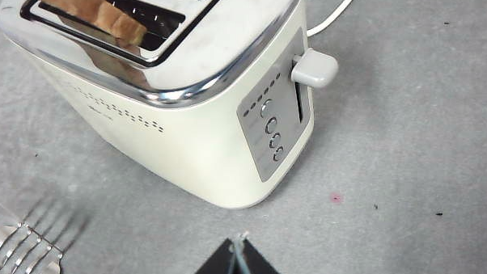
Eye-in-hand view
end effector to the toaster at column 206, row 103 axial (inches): 4.3
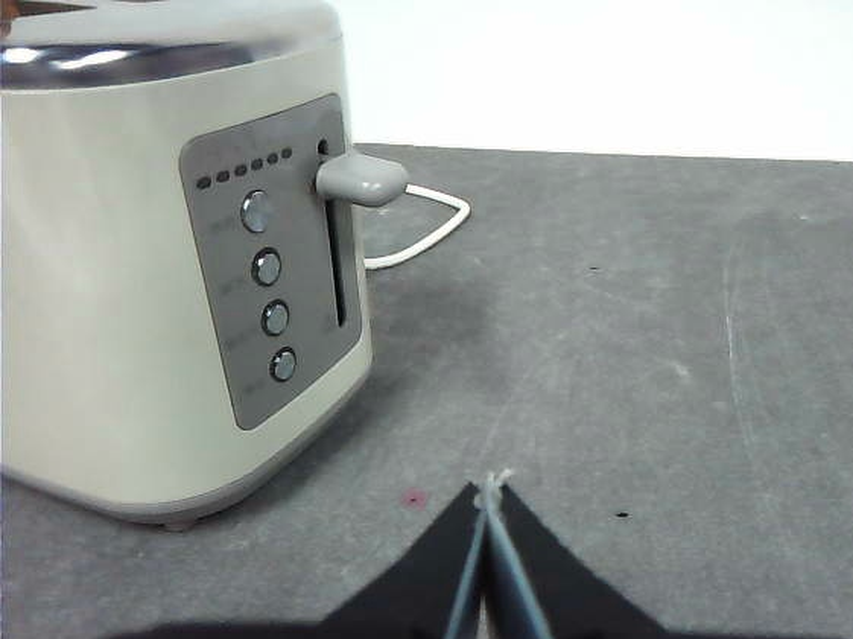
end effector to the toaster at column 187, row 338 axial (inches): 4.0
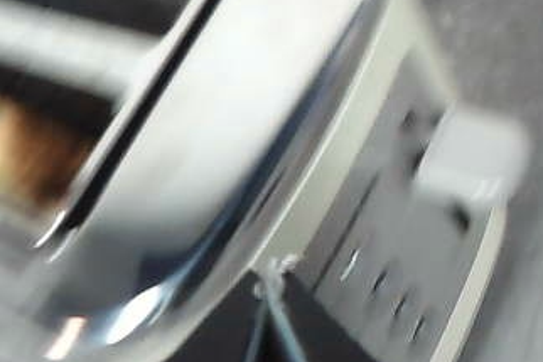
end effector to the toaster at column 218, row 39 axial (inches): 3.5
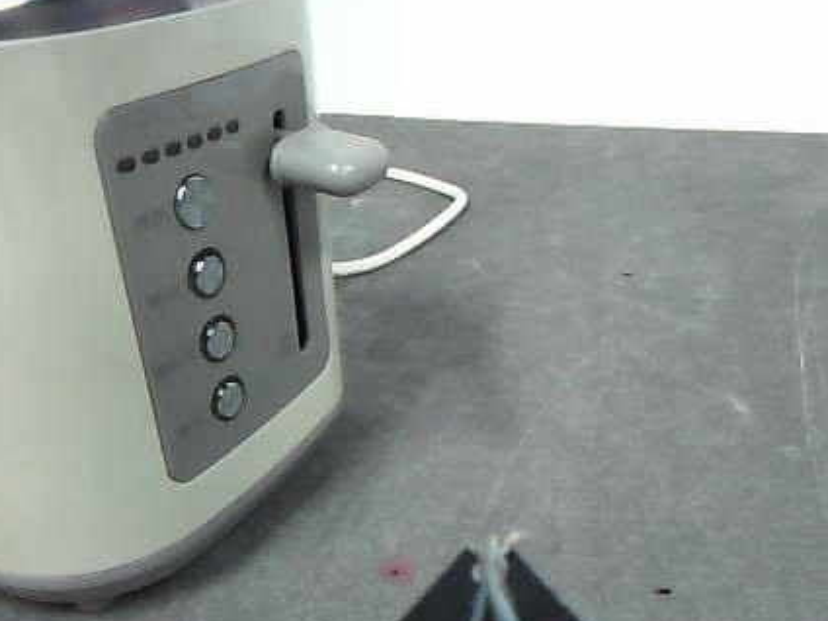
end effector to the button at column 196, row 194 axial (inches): 4.9
